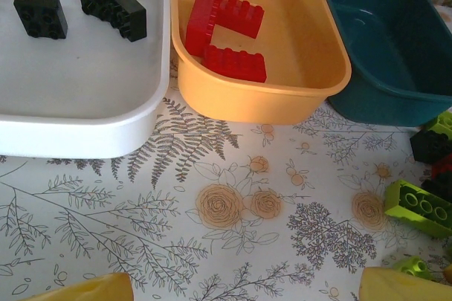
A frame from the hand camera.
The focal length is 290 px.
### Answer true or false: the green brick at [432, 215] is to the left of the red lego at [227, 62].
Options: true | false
false

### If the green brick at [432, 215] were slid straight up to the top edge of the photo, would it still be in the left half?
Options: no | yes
no

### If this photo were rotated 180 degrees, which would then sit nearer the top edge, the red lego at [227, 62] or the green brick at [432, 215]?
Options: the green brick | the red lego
the green brick

